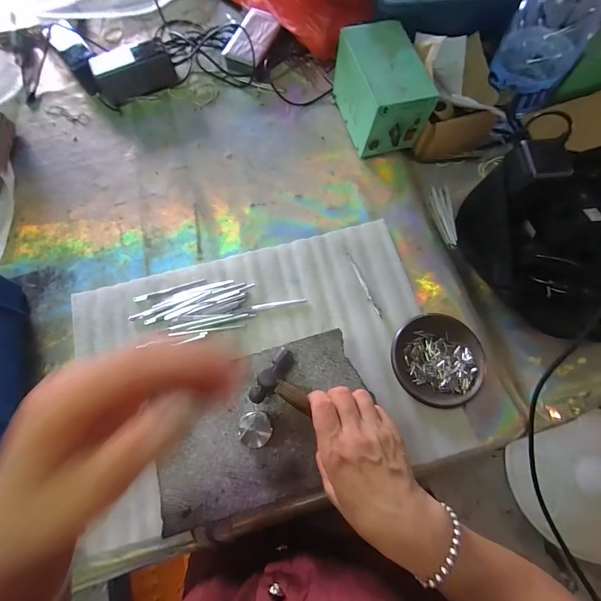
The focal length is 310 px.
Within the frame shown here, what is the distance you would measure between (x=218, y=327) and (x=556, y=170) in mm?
451

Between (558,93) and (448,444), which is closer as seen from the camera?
(448,444)

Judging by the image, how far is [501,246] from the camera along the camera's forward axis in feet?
1.320

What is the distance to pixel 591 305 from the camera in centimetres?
36.7

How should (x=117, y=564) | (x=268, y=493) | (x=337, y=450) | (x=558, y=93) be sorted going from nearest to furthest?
1. (x=337, y=450)
2. (x=268, y=493)
3. (x=117, y=564)
4. (x=558, y=93)

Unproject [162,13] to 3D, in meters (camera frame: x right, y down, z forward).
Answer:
(-0.281, -0.586, 0.632)

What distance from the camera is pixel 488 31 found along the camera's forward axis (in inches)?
18.26

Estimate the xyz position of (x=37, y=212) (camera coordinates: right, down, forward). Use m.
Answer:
(-0.424, -0.142, 0.498)

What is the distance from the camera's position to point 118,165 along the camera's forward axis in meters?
0.522

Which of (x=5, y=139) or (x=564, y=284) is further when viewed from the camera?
(x=5, y=139)

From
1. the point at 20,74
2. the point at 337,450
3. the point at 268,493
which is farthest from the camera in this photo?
the point at 20,74

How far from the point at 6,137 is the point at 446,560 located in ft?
2.717

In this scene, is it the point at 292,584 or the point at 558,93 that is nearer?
the point at 292,584

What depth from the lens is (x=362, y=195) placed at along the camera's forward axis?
1.577 feet

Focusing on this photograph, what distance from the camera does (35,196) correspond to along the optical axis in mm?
505

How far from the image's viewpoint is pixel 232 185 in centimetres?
49.9

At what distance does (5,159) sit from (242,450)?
24.51 inches

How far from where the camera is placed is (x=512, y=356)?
0.415 m

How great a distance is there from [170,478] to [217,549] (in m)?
0.177

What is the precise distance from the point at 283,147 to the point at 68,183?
361 mm

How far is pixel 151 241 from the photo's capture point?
18.46 inches

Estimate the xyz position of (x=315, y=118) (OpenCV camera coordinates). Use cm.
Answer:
(2.7, -31.7, 53.9)

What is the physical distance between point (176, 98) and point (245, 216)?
287mm
